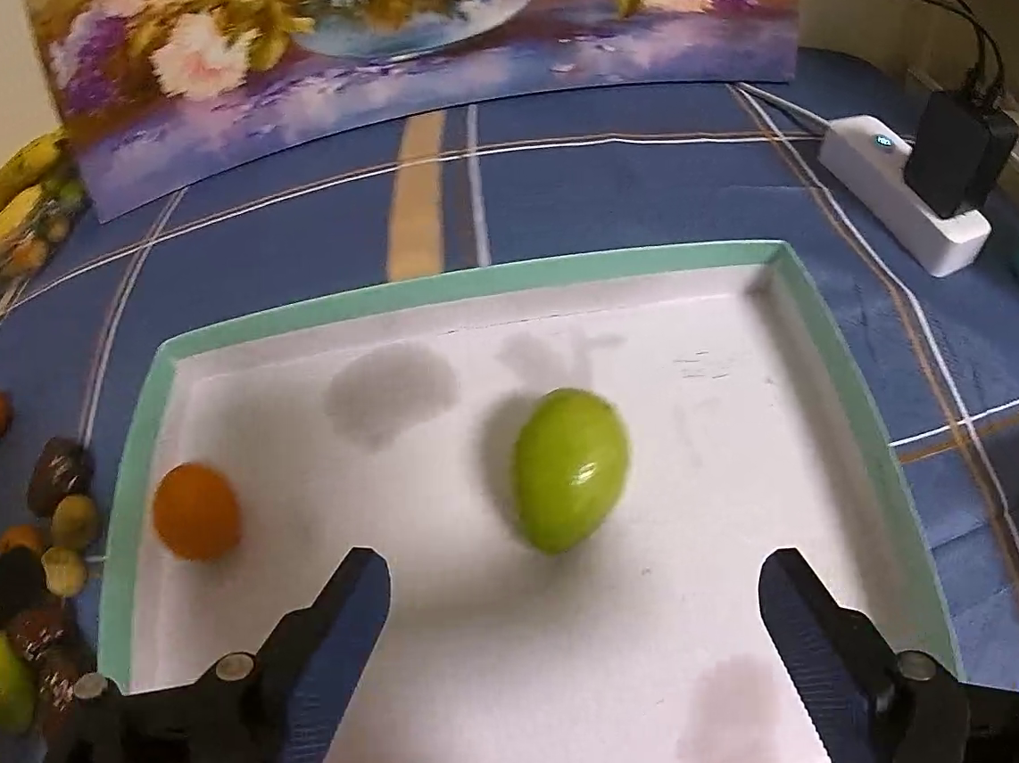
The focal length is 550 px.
Would the robot find the green fruit at (570, 455) too wide for its fingers, which open to 2 cm? (Y/N)
Y.
With the flower painting at (327, 24) as the goal, is the required motion of the tray at (580, 740) to the left or to the right in the image?
Left.
In the image, should the tray at (580, 740) move up or down to reach the green fruit at (570, 455)?
Up.
Is the flower painting at (327, 24) to the left or right of the green fruit at (570, 455) in the image?
Left.
